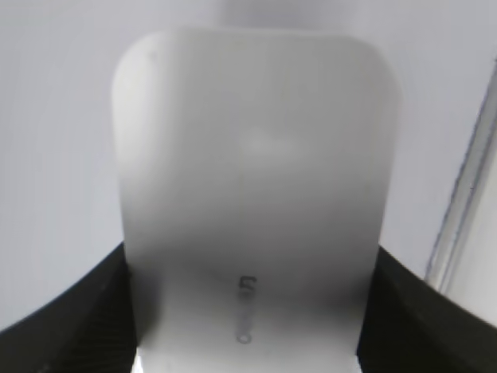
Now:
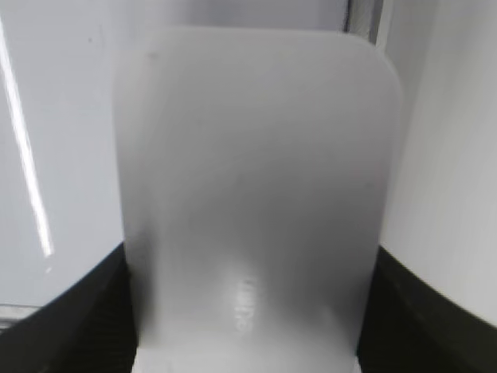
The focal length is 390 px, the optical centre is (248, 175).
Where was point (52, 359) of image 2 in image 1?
on the gripper
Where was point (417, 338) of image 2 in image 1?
on the gripper
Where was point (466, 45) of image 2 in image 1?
out of view
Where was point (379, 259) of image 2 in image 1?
on the gripper
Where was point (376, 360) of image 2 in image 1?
on the gripper
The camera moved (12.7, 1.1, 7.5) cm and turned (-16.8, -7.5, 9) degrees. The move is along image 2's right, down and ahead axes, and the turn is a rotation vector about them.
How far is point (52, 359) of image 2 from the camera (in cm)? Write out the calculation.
Same point in image 1: it moves with the camera, so can't triangulate
Estimated depth: about 6.1 cm
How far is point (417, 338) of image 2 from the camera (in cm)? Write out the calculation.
Same point in image 1: it moves with the camera, so can't triangulate
Estimated depth: about 7.3 cm
